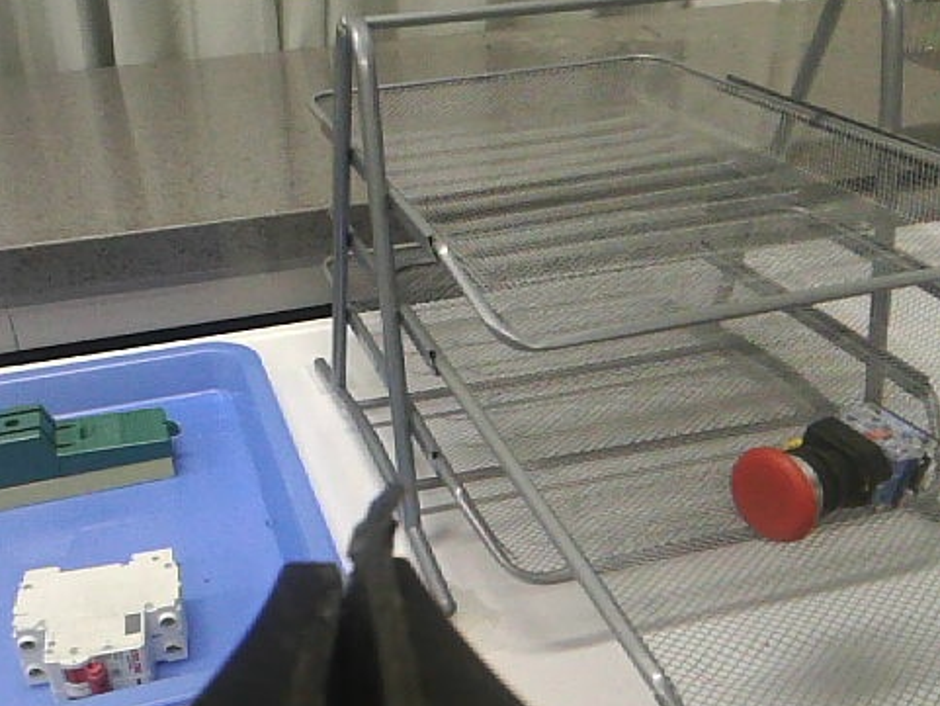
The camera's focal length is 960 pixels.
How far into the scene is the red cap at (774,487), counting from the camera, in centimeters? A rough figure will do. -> Roughly 37 cm.
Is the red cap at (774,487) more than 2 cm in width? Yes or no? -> Yes.
